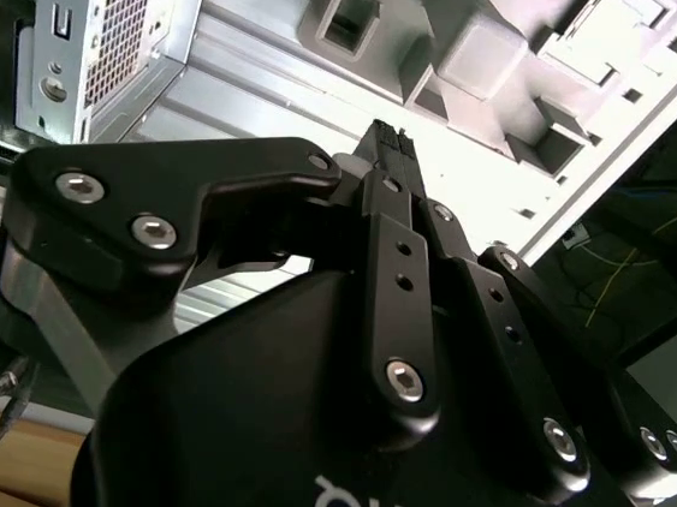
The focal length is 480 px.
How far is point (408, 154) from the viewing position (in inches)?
6.39

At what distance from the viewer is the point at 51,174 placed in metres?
0.07

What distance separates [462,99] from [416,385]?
0.31 metres

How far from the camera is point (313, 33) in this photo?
0.32 metres

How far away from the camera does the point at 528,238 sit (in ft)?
1.41

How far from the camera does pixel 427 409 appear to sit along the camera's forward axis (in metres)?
0.07

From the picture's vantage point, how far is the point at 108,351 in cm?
7.0

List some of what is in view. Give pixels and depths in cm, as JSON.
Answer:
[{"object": "fixture", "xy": [484, 60], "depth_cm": 18.6}]

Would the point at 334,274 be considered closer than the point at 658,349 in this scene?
Yes

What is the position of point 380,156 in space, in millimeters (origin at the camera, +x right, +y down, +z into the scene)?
(13, -31, 150)

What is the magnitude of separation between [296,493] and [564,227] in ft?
1.37

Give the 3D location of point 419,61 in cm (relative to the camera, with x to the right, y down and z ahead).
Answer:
(5.3, -12.5, 30.6)

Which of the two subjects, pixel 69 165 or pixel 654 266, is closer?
pixel 69 165

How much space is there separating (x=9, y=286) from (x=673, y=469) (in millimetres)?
124

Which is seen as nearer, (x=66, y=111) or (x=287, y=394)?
(x=287, y=394)

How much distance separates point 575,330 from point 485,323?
3.5cm

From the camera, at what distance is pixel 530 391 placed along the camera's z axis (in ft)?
0.27

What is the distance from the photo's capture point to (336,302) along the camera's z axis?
8.8cm
